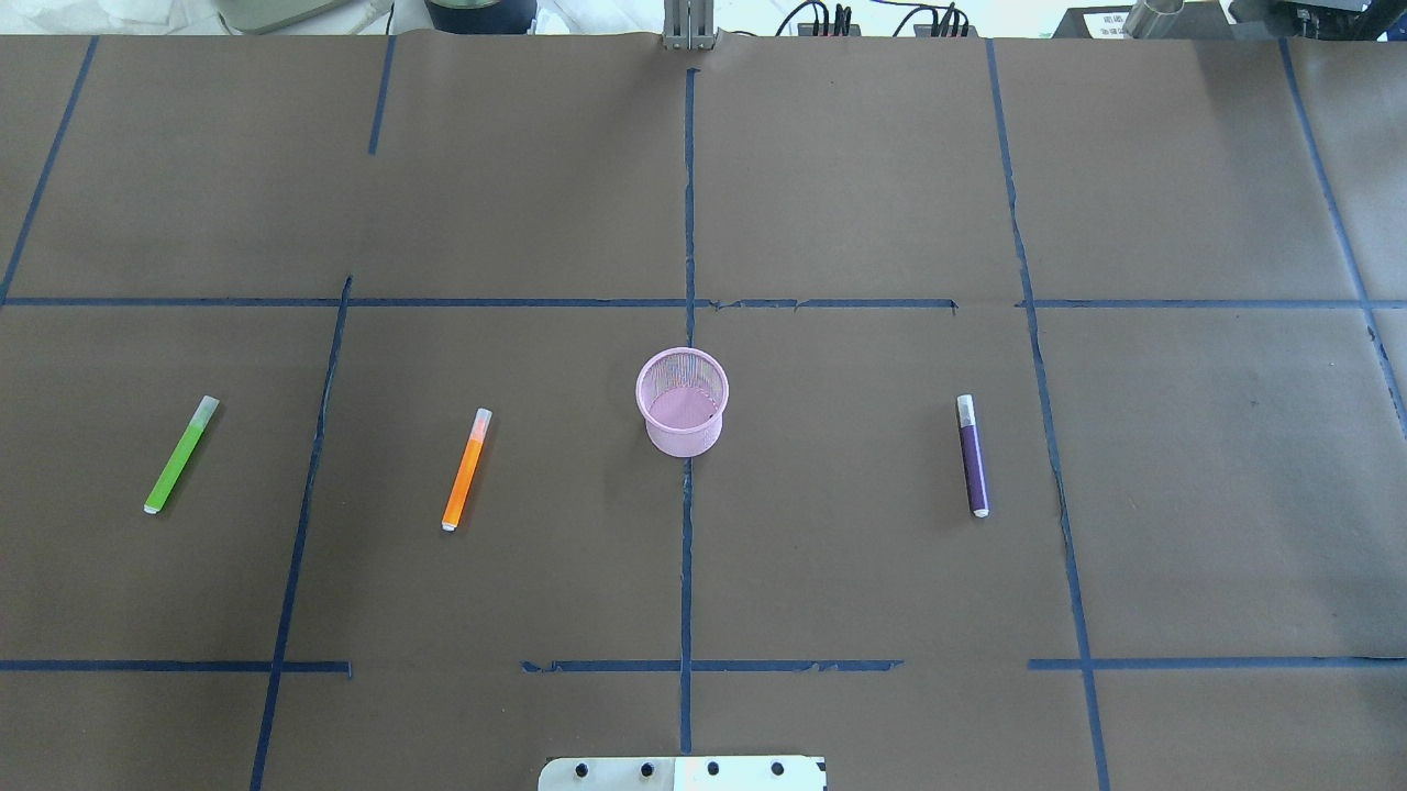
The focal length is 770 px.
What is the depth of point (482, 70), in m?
1.021
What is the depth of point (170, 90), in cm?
99.4
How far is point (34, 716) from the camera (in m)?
0.734
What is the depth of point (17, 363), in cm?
85.9
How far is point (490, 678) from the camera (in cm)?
75.0
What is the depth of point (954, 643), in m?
0.765
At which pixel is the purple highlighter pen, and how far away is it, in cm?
(974, 467), 82.4 cm
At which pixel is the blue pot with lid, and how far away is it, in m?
(464, 17), 1.099 m
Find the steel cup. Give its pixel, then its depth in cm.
(1143, 21), 108.1 cm
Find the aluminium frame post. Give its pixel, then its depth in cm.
(688, 24), 99.0 cm
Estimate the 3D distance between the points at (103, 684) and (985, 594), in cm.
87.0
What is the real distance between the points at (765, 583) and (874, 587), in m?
0.111
